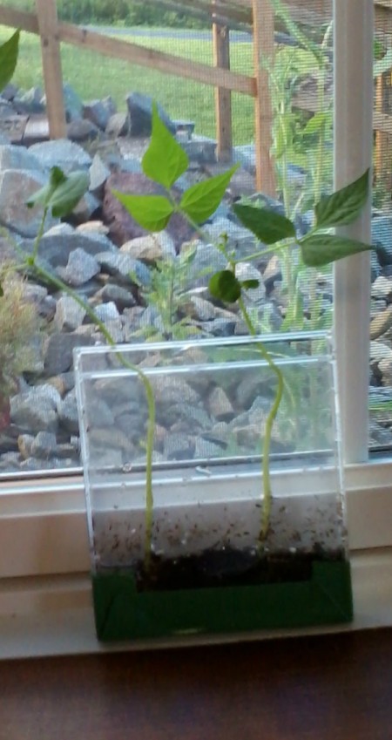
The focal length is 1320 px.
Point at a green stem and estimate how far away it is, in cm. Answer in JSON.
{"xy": [130, 366], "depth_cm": 65.3}
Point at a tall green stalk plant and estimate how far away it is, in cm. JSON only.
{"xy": [263, 231], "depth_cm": 63.6}
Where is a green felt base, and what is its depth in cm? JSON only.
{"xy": [221, 605], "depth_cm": 65.3}
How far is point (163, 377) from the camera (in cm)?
66.6
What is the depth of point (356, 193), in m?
0.637
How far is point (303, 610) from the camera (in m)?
0.658
